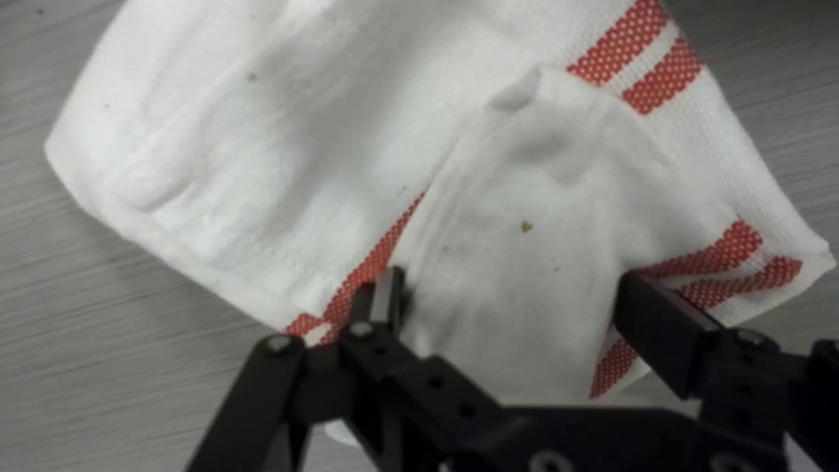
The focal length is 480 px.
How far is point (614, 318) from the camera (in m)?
0.166
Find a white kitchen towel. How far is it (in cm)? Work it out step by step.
Pixel: (266, 123)
Edges: (77, 201), (788, 201)
Size in pixels = 788 - 77 = 711 px
Physical size ≈ 20.5 cm
Distance = focal length * physical size / size in pixels = 480 * 20.5 / 711 = 13.8 cm
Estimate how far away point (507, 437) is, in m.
0.078
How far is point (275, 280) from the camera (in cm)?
15.4
